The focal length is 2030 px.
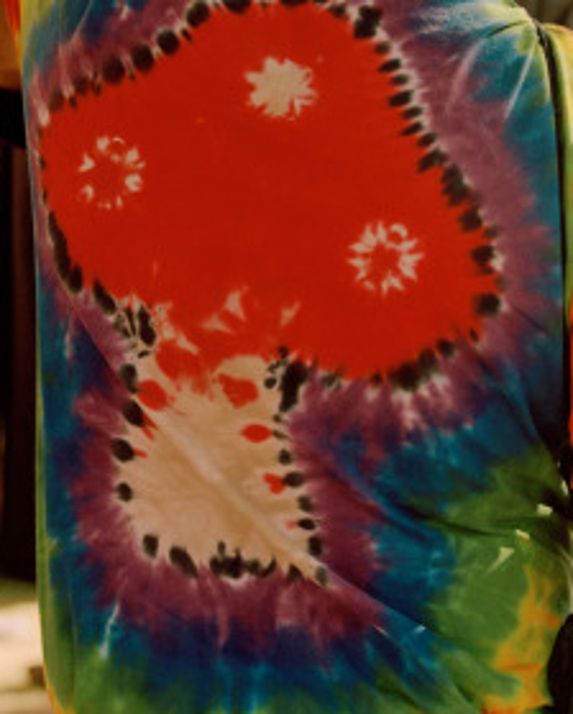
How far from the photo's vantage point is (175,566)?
173 cm

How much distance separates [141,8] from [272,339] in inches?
11.9

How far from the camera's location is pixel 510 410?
1.67m

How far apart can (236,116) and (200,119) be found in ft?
0.11

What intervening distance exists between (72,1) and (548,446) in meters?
0.56

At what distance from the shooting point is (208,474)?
1.72 meters

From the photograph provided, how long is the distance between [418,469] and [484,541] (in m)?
0.09

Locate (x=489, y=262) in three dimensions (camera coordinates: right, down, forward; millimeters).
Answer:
(164, -77, 1643)

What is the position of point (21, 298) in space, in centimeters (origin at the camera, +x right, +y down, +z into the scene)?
(-40, -9, 304)

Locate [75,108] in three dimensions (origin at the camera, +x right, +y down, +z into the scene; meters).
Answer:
(-0.18, -0.22, 1.77)

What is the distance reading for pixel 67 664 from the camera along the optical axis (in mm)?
1793

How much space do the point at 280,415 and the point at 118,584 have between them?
0.71 feet

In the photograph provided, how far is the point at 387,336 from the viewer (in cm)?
165

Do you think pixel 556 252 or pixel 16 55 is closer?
pixel 556 252

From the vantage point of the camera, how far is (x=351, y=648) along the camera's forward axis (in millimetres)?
1665

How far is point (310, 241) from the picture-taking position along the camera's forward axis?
65.3 inches

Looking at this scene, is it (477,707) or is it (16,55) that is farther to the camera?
(16,55)

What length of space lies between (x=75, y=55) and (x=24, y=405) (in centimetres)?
136

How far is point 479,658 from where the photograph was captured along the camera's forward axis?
1675 millimetres

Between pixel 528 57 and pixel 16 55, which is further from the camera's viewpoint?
pixel 16 55

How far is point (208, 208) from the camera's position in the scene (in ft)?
5.54
